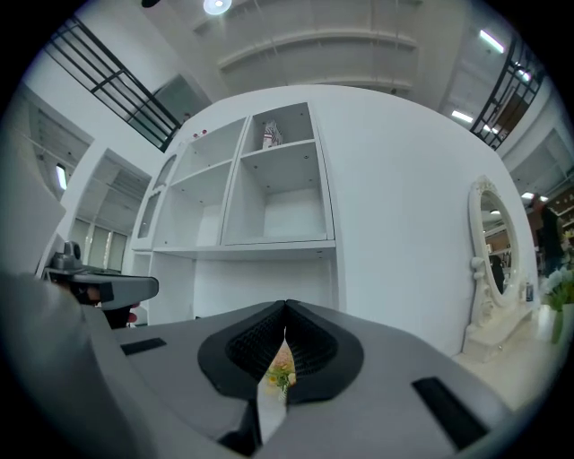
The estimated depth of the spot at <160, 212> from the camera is 48.0 cm.
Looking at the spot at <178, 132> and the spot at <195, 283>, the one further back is the spot at <178, 132>.
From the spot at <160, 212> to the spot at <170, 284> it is 33.2 cm.
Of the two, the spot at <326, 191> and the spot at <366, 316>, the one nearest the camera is the spot at <326, 191>.
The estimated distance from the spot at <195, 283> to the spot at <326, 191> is 75.4 cm.
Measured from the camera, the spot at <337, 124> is 68.8 cm away.
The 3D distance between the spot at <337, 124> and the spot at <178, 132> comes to 258.3 cm.
